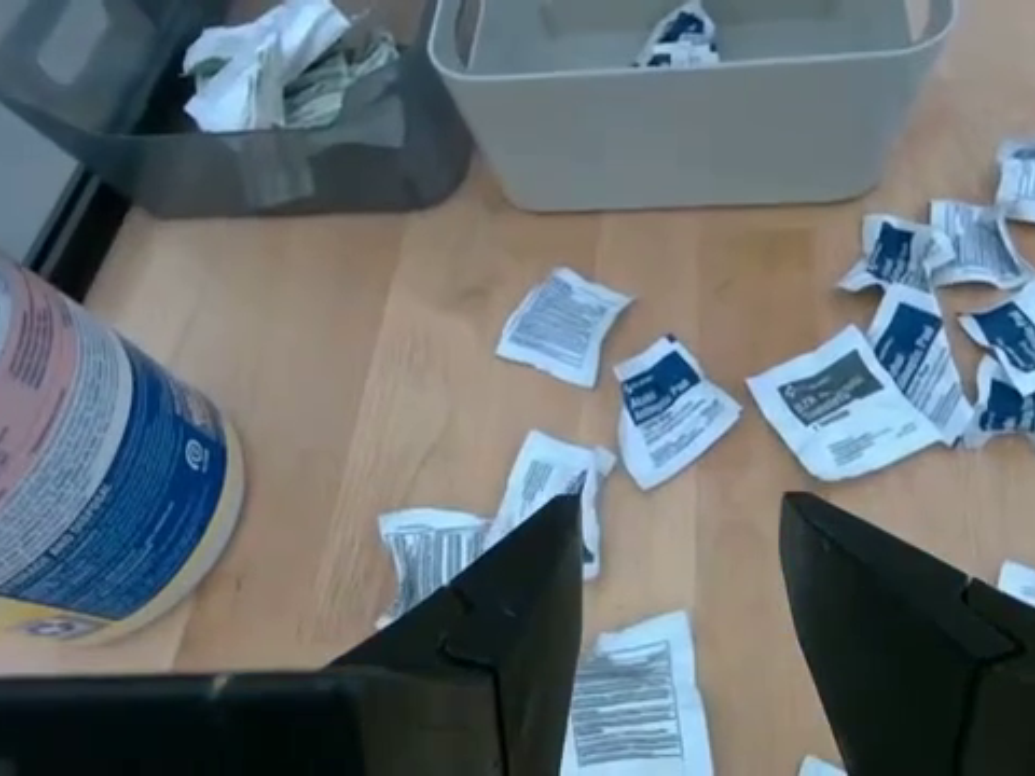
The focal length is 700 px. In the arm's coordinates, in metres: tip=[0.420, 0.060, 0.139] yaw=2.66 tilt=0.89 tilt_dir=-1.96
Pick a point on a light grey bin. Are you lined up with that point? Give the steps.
Light grey bin: pixel (693, 108)
Spot straight below the gripper: (690, 666)
Gap right in the picture ≈ 0.012 m
Gap up in the picture ≈ 0.184 m
Picture right, in the arm's axes = (cos(yaw), sin(yaw)) = (cos(2.66), sin(2.66)) = (-0.886, 0.463)
Picture up, in the arm's axes = (-sin(yaw), cos(yaw)) = (-0.463, -0.886)
Move = gap right * picture right + gap up * picture up = 0.012 * (-0.886, 0.463) + 0.184 * (-0.463, -0.886) = (-0.096, -0.157) m
New position = tip + move = (0.420, 0.060) + (-0.096, -0.157) = (0.324, -0.097) m
Distance to move = sqrt((-0.096)^2 + (-0.157)^2) = 0.184 m
Lined up (within 0.02 m)? 0.184 >= 0.02, so no
